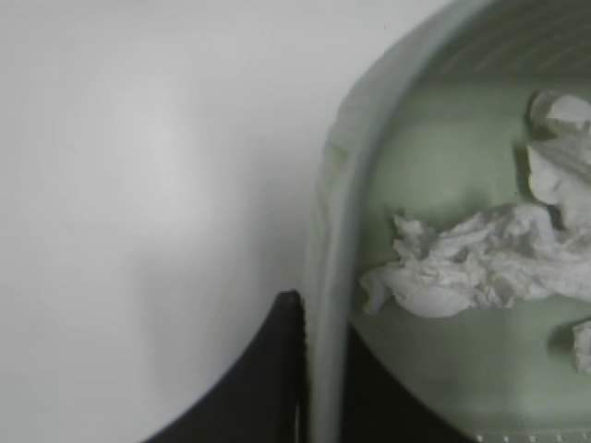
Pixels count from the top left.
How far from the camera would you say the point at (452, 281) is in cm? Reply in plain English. The depth is 18.6 cm.
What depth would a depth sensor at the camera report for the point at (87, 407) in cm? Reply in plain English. That's 23.1 cm.
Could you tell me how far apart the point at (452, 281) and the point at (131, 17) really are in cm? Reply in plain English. They're about 19.3 cm apart.
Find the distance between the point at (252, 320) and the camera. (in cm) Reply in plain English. It's 24.0 cm away.
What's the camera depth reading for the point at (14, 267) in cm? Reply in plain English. 22.1 cm, roughly.
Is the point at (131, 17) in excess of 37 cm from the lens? no
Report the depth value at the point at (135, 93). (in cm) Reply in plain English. That's 22.5 cm.
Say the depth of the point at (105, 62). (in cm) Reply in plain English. It's 22.2 cm away.
